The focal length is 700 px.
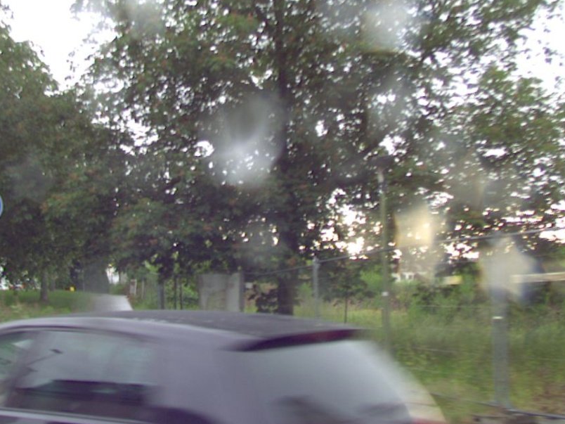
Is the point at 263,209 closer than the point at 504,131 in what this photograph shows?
No

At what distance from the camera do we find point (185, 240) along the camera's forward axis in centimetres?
1333

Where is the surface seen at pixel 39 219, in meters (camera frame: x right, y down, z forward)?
(-6.52, 0.14, 18.13)

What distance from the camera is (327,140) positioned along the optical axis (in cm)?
1417

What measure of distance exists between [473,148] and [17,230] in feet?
43.5

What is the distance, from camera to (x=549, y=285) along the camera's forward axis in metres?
15.9

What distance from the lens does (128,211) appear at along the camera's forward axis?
1509 centimetres

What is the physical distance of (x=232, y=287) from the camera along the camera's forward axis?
1432cm

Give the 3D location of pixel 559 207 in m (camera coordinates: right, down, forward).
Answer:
(5.17, -0.04, 14.50)

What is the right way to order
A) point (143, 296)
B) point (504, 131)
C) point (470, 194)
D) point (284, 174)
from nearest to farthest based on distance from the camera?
point (504, 131) → point (470, 194) → point (284, 174) → point (143, 296)

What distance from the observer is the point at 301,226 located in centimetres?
1462

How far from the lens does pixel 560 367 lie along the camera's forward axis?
14252 millimetres

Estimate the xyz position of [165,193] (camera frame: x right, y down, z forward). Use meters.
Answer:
(-2.81, -0.45, 16.70)

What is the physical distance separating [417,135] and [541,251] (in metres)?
3.53

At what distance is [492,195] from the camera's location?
45.6 ft

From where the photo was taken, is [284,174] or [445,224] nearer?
[445,224]

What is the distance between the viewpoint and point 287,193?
1447cm

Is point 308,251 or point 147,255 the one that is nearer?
point 147,255

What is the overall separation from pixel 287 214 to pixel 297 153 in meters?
1.31

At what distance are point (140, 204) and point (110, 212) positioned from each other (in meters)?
1.08

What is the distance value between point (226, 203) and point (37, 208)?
5854mm

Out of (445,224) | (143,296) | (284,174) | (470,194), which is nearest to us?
(445,224)

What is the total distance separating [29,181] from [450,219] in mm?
10916
